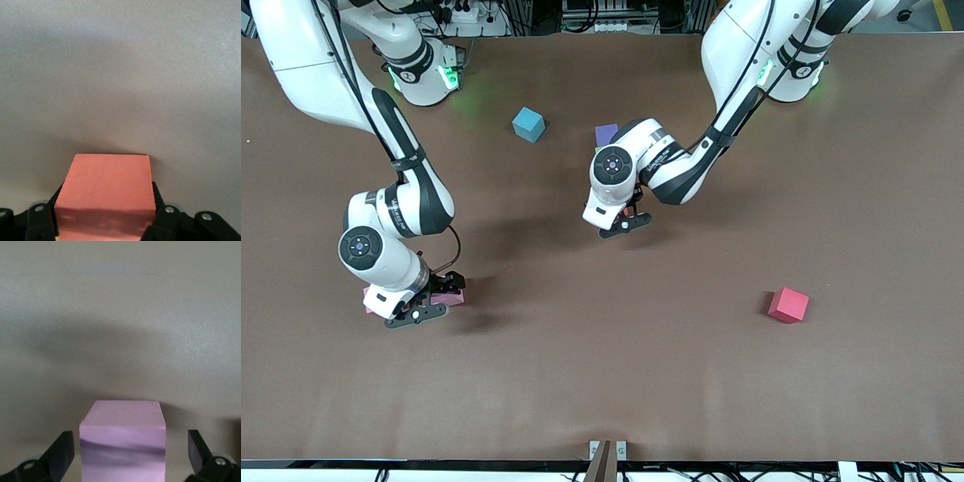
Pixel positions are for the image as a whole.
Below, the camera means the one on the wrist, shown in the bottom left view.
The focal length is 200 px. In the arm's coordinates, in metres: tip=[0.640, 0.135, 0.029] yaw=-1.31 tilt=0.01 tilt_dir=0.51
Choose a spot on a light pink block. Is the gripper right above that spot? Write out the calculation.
Light pink block: pixel (123, 439)
Where the gripper would land: (131, 433)
Gap right in the picture: about -0.005 m
Gap up in the picture: about 0.010 m (measured parallel to the ground, though from here the point appears below the landing spot)
Picture right, in the arm's axes = (cos(yaw), sin(yaw)) = (cos(-1.31), sin(-1.31)) = (0.258, -0.966)
Picture up, in the arm's axes = (-sin(yaw), cos(yaw)) = (0.966, 0.258)
Move = gap right * picture right + gap up * picture up = -0.005 * (0.258, -0.966) + 0.010 * (0.966, 0.258) = (0.008, 0.007) m
Target = tip + move = (0.640, 0.135) + (0.008, 0.007) = (0.648, 0.142) m
Length of the move = sqrt(0.008^2 + 0.007^2) = 0.011 m
Lined up (within 0.02 m)? 0.011 < 0.02, so yes
